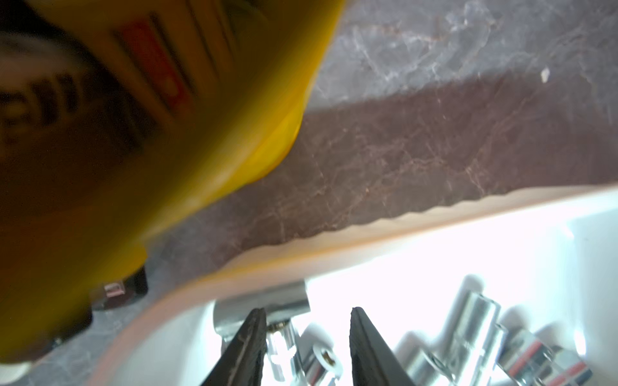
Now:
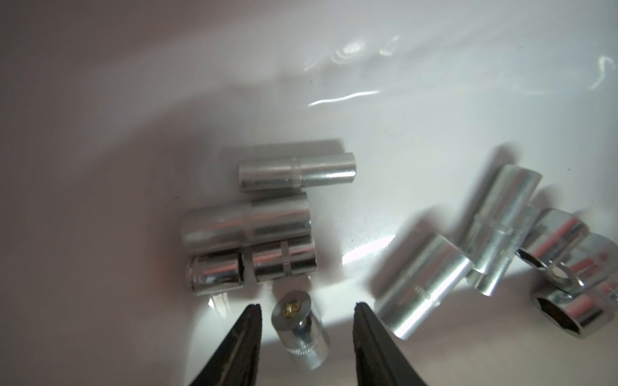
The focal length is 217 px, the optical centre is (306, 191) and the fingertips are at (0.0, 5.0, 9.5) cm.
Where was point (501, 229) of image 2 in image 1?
[473, 349]
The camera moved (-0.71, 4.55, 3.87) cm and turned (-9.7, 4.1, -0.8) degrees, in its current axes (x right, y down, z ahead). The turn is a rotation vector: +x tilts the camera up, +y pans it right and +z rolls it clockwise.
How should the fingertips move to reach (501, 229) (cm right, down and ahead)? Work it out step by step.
Match in image 1: (473, 349)
Lens distortion: small
Without the rotation = (473, 349) rotated by (9.7, -4.1, 0.8) degrees = (434, 295)
Shift in x = 434 - 501 = -67 px
Pixels from centre = 434 - 306 = 128 px
Depth = (focal length × move right - pixels from centre × move ahead) / shift = (217 × (-0.71) - 128 × 3.87) / (-67) = (-154.07 - 495.36) / (-67) = -649.43 / (-67) = 9.7 cm
Right of the camera = (x - centre x) × depth / focal length = (501 - 306) × 9.7 / 217 = 8.7 cm
Down from the camera = (y - centre y) × depth / focal length = (229 - 191) × 9.7 / 217 = 1.7 cm
From the fingertips = (right, down, depth) - fingertips = (8.7, 1.7, 9.7) - (0.0, 5.0, 9.5) = (8.7, -3.3, 0.2) cm
Between the fingers? no
